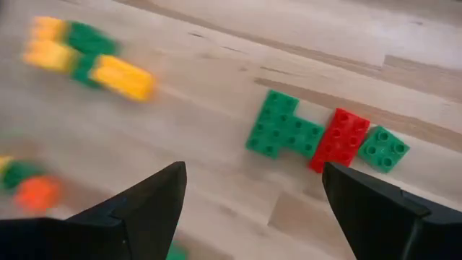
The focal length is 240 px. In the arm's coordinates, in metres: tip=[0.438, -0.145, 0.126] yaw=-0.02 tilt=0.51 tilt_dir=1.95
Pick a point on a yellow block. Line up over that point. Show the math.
Yellow block: at (125, 79)
Where the gripper would land: (274, 162)
Gap right in the image ≈ -0.165 m
Gap up in the image ≈ 0.095 m
Image right, in the arm's axes = (cos(yaw), sin(yaw)) = (cos(-0.02), sin(-0.02)) = (1.000, -0.020)
Image up, in the arm's axes = (-sin(yaw), cos(yaw)) = (0.020, 1.000)
Move = gap right × image right + gap up × image up = -0.165 × (1.000, -0.020) + 0.095 × (0.020, 1.000) = (-0.163, 0.098) m
Goal = tip + move = (0.438, -0.145) + (-0.163, 0.098) = (0.275, -0.047) m
Length of the move = √((-0.163)² + 0.098²) = 0.190 m
Lined up already (within 0.02 m)? 0.190 ≥ 0.02, so no
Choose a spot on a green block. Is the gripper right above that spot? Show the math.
Green block: at (384, 149)
Where the gripper would land: (274, 162)
Gap right in the image ≈ 0.101 m
Gap up in the image ≈ 0.012 m
Image right, in the arm's axes = (cos(yaw), sin(yaw)) = (cos(-0.02), sin(-0.02)) = (1.000, -0.020)
Image up, in the arm's axes = (-sin(yaw), cos(yaw)) = (0.020, 1.000)
Move = gap right × image right + gap up × image up = 0.101 × (1.000, -0.020) + 0.012 × (0.020, 1.000) = (0.101, 0.010) m
Goal = tip + move = (0.438, -0.145) + (0.101, 0.010) = (0.539, -0.135) m
Length of the move = √(0.101² + 0.010²) = 0.101 m
Lined up (within 0.02 m)? 0.101 ≥ 0.02, so no
